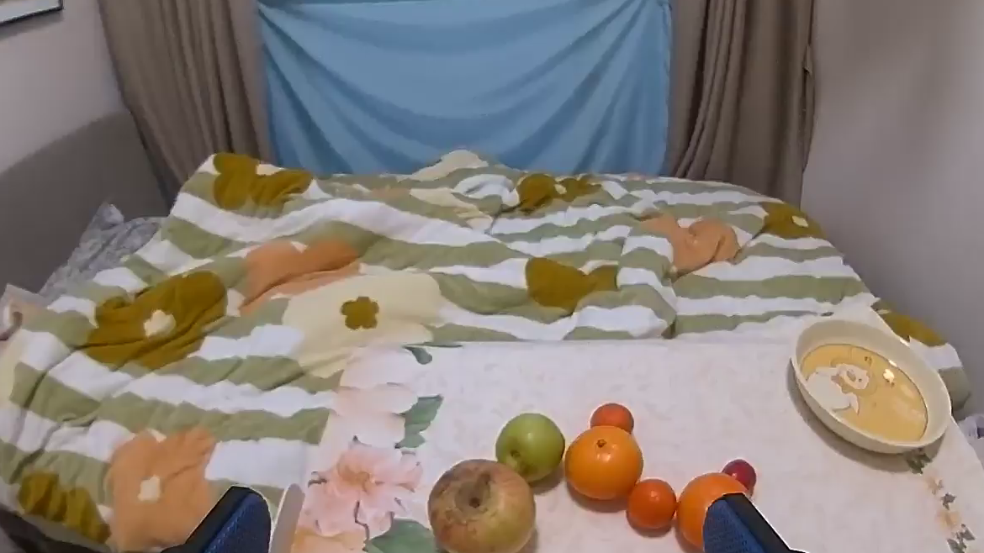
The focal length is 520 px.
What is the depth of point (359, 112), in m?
1.525
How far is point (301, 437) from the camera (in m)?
0.681
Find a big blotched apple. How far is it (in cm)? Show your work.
Pixel: (481, 504)
Edge pixels: (428, 512), (534, 512)
Apparent span = 534 − 428 = 106 px
Physical span ≈ 6.9 cm
Depth = focal length × physical span / apparent span = 520 × 6.9 / 106 = 33.8 cm
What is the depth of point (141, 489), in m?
0.617
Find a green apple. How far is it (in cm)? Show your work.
Pixel: (532, 443)
Edge pixels: (505, 426), (559, 464)
Apparent span = √((559 − 505)² + (464 − 426)²) = 66 px
Physical span ≈ 5.0 cm
Depth = focal length × physical span / apparent span = 520 × 5.0 / 66 = 39.4 cm
